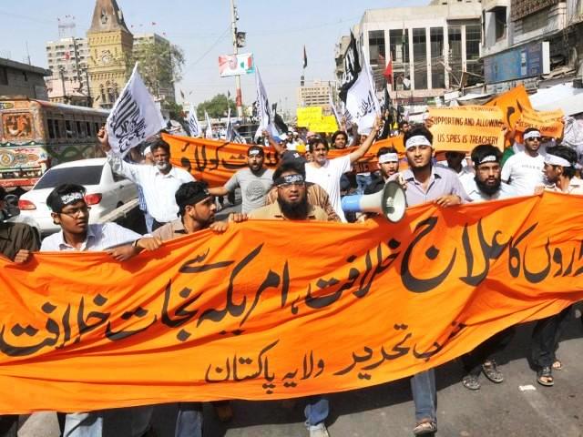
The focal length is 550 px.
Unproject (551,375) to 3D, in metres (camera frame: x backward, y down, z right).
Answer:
(-3.96, 1.13, 1.86)

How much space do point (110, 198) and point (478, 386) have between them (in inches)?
309

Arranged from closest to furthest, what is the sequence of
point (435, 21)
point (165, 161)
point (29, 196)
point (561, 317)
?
point (561, 317), point (165, 161), point (29, 196), point (435, 21)

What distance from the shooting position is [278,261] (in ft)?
11.1

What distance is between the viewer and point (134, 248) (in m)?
3.18

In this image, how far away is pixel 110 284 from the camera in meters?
3.21

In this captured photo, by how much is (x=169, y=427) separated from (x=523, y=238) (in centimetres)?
270

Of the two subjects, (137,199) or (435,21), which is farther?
(435,21)

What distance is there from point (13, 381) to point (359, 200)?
225 centimetres

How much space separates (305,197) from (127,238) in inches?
45.6

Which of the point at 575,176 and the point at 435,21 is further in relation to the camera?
the point at 435,21

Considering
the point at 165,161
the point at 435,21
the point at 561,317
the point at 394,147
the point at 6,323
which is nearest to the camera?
the point at 6,323

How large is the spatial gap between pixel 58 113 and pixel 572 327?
1708 cm

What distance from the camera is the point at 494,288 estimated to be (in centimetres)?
375

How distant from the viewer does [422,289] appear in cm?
355

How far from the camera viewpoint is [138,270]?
128 inches

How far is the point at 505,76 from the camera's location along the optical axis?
26.8m

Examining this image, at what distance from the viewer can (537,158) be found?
5.44m

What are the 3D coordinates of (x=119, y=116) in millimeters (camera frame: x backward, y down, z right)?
(-5043, -935, -1567)

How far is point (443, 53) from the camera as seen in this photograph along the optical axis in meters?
65.2

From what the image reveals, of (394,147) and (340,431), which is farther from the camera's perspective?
(394,147)

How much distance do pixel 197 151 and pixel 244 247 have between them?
513 centimetres

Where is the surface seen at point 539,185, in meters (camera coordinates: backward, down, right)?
(-4.25, -0.26, 1.91)
